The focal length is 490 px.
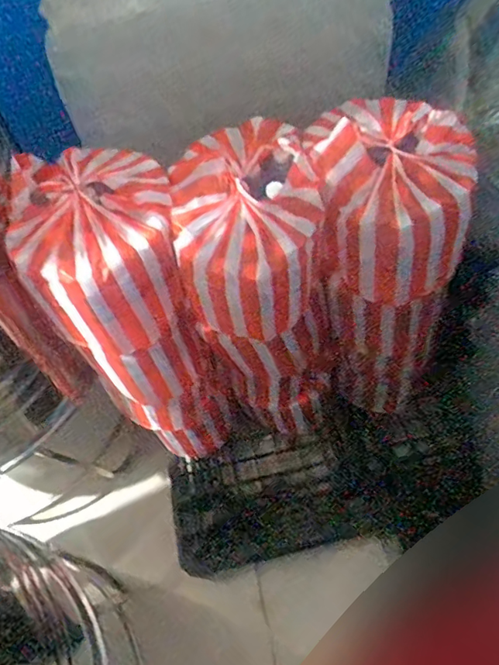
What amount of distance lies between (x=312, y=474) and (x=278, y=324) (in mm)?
630

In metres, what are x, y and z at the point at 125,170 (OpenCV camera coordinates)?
(-0.219, -0.288, 0.874)

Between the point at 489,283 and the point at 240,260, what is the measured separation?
1.417 feet

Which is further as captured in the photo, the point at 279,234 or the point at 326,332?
the point at 326,332

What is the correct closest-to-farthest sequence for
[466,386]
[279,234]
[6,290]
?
[279,234]
[6,290]
[466,386]

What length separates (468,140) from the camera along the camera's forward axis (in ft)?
2.88

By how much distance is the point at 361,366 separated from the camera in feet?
3.84

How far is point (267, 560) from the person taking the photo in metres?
1.39

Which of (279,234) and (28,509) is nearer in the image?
(279,234)

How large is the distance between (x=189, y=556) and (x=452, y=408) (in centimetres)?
81.6

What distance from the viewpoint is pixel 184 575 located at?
53.85 inches

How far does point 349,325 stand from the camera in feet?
3.60

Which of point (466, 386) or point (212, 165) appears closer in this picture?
point (212, 165)

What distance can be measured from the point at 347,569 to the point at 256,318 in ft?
2.80

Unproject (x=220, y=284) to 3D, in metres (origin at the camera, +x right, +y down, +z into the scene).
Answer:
(-0.050, -0.083, 0.840)

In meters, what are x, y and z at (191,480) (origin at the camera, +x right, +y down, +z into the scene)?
(-0.169, 0.431, 1.438)

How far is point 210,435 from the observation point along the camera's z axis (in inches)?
53.95

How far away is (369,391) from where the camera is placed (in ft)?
3.98

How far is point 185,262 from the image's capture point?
2.804 ft

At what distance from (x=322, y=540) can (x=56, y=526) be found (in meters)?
0.83

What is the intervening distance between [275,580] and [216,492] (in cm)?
28.8

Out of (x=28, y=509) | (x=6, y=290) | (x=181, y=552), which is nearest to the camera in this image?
(x=6, y=290)

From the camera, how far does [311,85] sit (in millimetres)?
900
